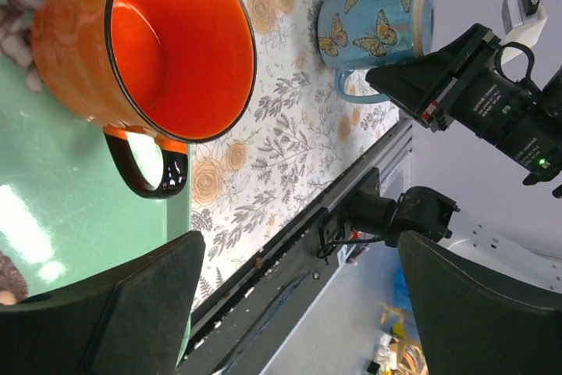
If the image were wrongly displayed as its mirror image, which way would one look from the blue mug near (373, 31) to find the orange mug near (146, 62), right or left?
right
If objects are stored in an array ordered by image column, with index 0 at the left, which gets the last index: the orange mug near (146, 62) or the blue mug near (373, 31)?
the blue mug
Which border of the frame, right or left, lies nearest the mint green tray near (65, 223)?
left
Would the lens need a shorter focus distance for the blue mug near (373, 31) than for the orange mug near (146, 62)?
no
